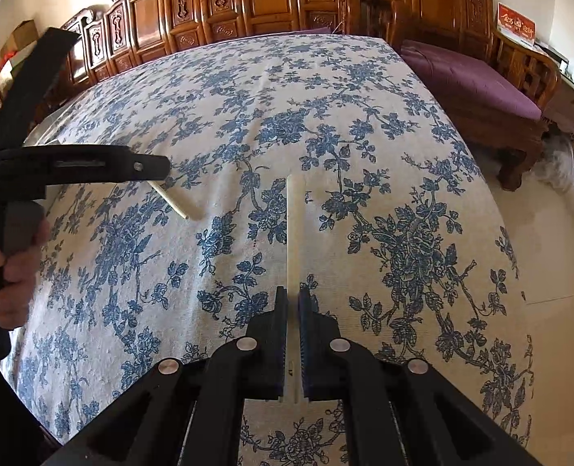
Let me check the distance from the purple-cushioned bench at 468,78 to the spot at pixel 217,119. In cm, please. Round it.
77 centimeters
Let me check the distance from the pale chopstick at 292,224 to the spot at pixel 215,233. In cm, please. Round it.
6 centimeters
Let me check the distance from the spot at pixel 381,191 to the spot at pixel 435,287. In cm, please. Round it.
8 centimeters
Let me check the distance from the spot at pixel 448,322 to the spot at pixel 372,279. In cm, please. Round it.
6 centimeters
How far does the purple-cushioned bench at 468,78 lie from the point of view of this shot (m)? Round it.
0.51 meters
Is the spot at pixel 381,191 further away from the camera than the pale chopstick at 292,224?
yes
